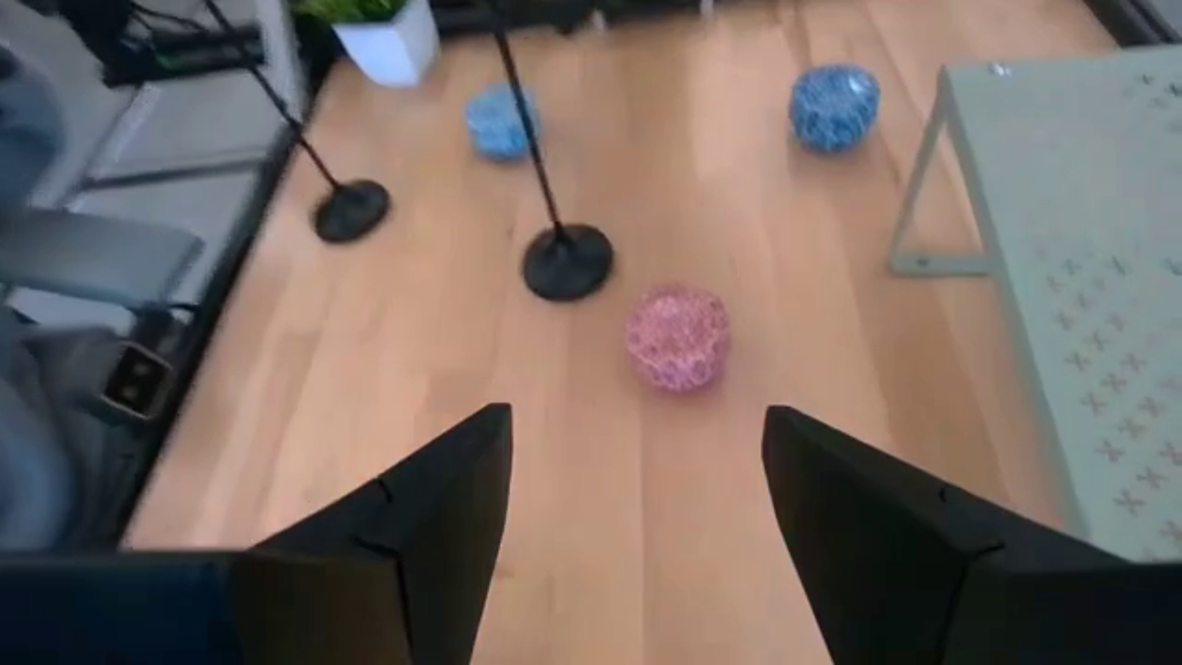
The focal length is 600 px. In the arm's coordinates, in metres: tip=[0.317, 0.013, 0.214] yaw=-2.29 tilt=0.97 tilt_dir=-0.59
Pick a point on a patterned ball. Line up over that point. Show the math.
Patterned ball: at (835, 91)
Spot straight below the gripper: (692, 625)
Offset right in the image ≈ 0.136 m
Offset up in the image ≈ 0.340 m
Image right, in the arm's axes = (cos(yaw), sin(yaw)) = (cos(-2.29), sin(-2.29)) = (-0.659, -0.752)
Image up, in the arm's axes = (-sin(yaw), cos(yaw)) = (0.752, -0.659)
Move = offset right × image right + offset up × image up = 0.136 × (-0.659, -0.752) + 0.340 × (0.752, -0.659) = (0.166, -0.326) m
Target = tip + move = (0.317, 0.013) + (0.166, -0.326) = (0.483, -0.313) m
Distance to move = √(0.166² + (-0.326)²) = 0.366 m
Lined up already (within 0.02 m)? 0.366 ≥ 0.02, so no
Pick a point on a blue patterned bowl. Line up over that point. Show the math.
Blue patterned bowl: at (490, 113)
Spot straight below the gripper: (692, 625)
Offset right in the image ≈ -0.127 m
Offset up in the image ≈ 0.375 m
Image right, in the arm's axes = (cos(yaw), sin(yaw)) = (cos(-2.29), sin(-2.29)) = (-0.659, -0.752)
Image up, in the arm's axes = (-sin(yaw), cos(yaw)) = (0.752, -0.659)
Move = offset right × image right + offset up × image up = -0.127 × (-0.659, -0.752) + 0.375 × (0.752, -0.659) = (0.366, -0.152) m
Target = tip + move = (0.317, 0.013) + (0.366, -0.152) = (0.683, -0.139) m
Distance to move = √(0.366² + (-0.152)²) = 0.396 m
Lined up already (within 0.02 m)? 0.396 ≥ 0.02, so no
